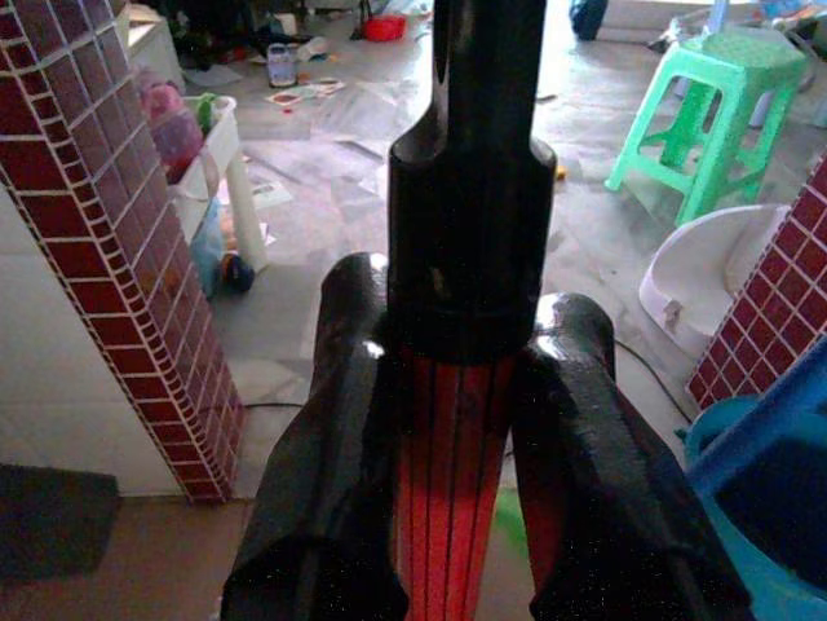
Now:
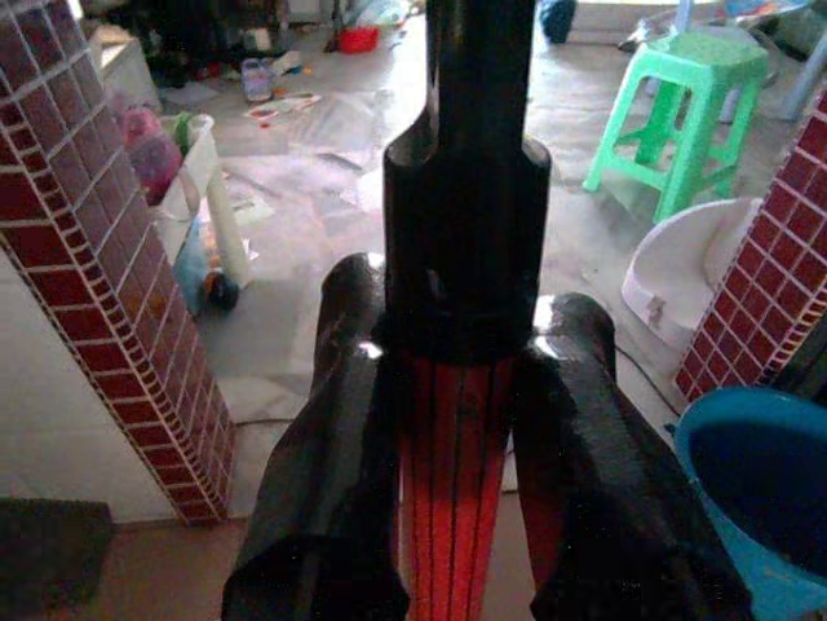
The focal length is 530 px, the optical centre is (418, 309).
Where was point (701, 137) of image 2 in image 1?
[729, 141]
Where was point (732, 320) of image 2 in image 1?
[750, 327]
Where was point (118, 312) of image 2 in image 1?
[132, 287]
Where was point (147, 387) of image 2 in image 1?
[158, 363]
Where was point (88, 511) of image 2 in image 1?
[96, 483]
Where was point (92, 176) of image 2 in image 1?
[113, 150]
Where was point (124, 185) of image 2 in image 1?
[145, 161]
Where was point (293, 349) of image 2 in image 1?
[305, 335]
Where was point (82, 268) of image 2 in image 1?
[99, 241]
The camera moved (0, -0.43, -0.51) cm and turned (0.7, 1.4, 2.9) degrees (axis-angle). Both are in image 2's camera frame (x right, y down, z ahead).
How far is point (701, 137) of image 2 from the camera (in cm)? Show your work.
Match in image 1: (729, 141)
Lens distortion: small
Corrected for the turn = (729, 141) rotated by (-0.7, -1.4, -2.9) degrees = (702, 135)
Disparity in y = 135 - 137 = -2 px, too small to triangulate
Depth ~ 130.7 cm
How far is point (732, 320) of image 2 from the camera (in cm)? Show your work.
Match in image 1: (750, 327)
Lens distortion: small
Corrected for the turn = (750, 327) rotated by (-0.7, -1.4, -2.9) degrees = (733, 317)
Disparity in y = 317 - 320 = -3 px, too small to triangulate
Depth ~ 85.9 cm
